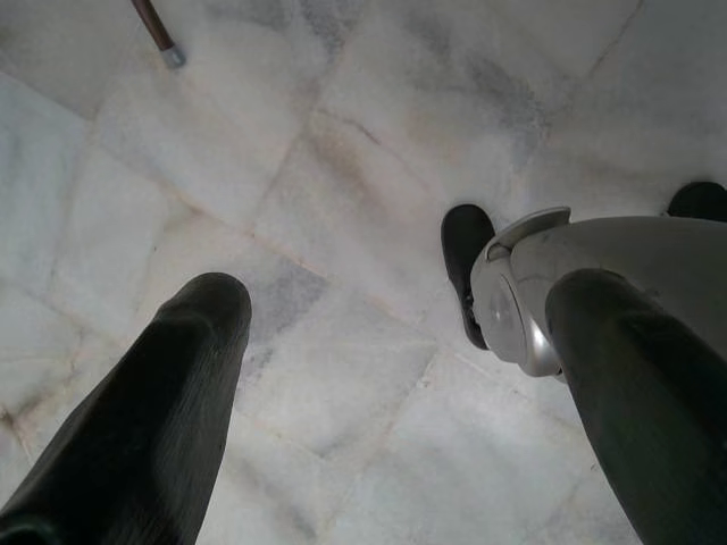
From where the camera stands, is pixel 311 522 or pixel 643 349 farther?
pixel 311 522

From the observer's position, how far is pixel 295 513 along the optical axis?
2.210 feet

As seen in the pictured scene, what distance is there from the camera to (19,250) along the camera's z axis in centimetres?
67.6

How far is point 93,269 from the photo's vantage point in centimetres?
66.5

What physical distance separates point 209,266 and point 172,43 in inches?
11.51

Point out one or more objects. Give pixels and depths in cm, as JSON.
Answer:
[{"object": "pale marble floor", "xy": [365, 147], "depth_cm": 59.3}]

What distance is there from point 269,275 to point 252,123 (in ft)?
0.667

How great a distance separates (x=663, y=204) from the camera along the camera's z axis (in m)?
0.561

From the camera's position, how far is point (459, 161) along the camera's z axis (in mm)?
581

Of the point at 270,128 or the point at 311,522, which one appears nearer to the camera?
the point at 270,128

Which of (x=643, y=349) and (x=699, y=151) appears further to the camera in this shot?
(x=699, y=151)

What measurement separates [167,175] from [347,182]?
9.81 inches

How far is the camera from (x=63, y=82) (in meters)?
0.630

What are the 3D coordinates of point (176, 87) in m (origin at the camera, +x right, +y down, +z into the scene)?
(-0.253, -0.245, 0.611)

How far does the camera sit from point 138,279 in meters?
0.658

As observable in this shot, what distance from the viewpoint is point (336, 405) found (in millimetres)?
646

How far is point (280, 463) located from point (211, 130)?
0.479 meters

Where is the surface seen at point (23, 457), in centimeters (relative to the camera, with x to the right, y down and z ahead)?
(-54.3, 29.4, 72.6)
